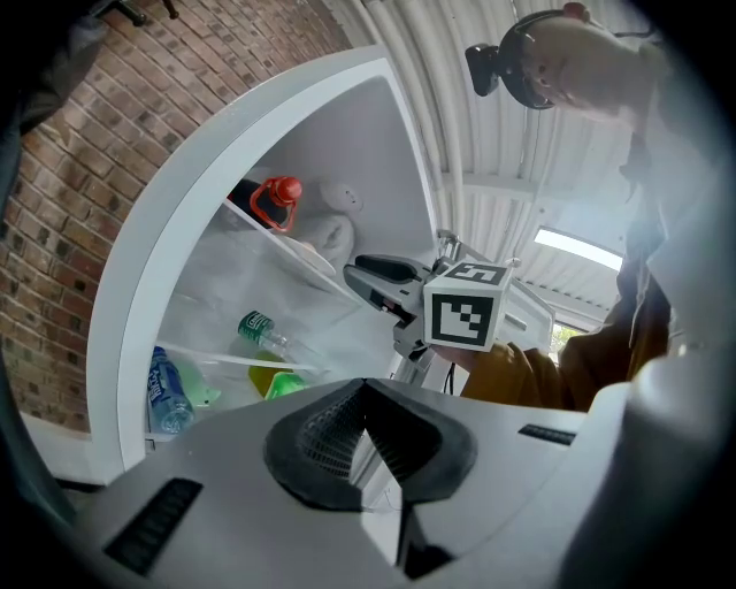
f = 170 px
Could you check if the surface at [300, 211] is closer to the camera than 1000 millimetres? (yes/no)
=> Yes.
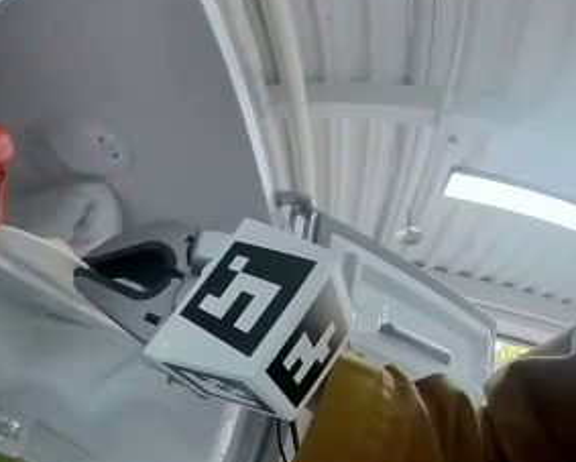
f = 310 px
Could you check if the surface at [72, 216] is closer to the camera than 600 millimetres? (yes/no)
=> Yes.
